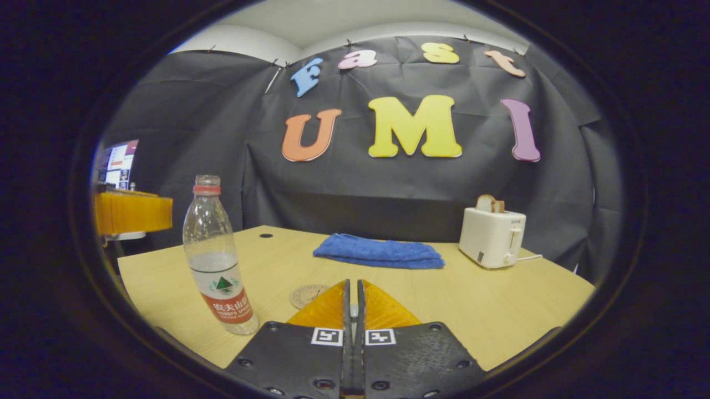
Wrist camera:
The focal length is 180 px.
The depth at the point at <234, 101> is 69.4 centimetres.
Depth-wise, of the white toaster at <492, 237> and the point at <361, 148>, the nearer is the white toaster at <492, 237>.
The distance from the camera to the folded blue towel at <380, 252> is 47.1 centimetres.
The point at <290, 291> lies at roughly 29.5 centimetres from the camera.
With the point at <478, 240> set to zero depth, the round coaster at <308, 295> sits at -12.1 centimetres.
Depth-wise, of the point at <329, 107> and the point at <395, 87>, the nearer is the point at <395, 87>.
